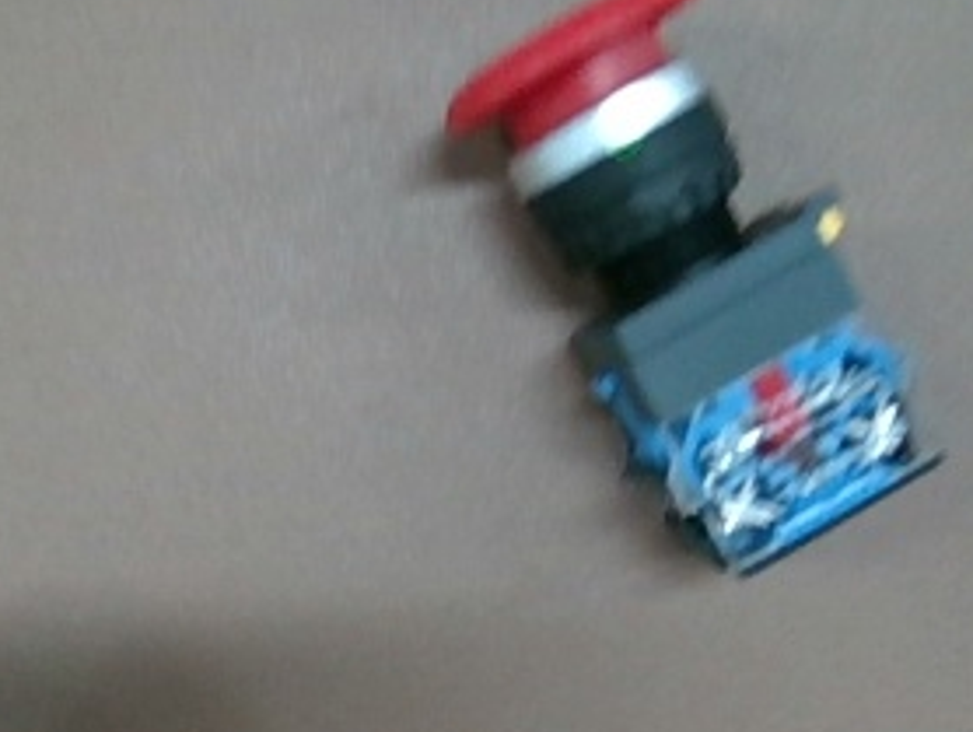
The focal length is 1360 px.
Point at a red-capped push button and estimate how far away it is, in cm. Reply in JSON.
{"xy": [575, 61], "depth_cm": 17.2}
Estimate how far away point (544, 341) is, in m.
0.21
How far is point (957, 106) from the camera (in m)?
0.21
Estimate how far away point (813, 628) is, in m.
0.21
